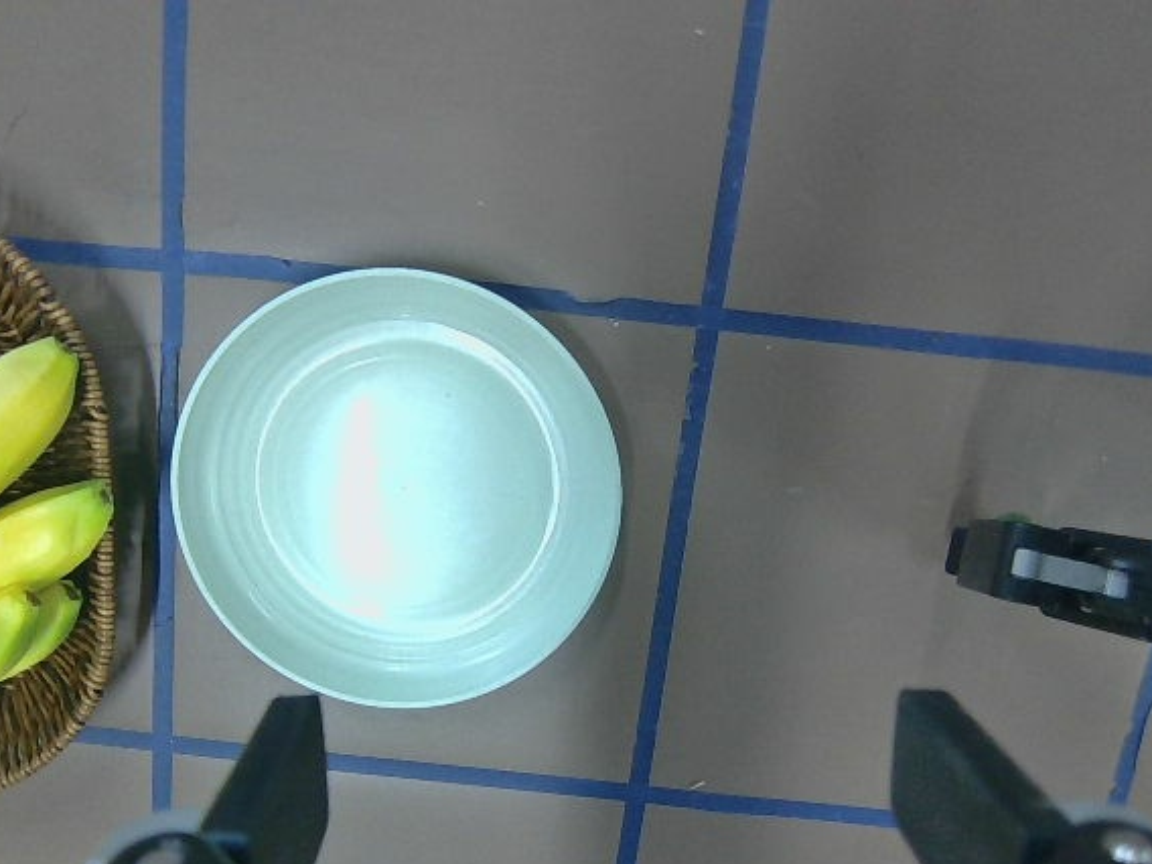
Can I get the width of the plate at pixel [398, 481]?

0.197 meters

What is the depth value of the plate at pixel [398, 481]?

0.432 meters

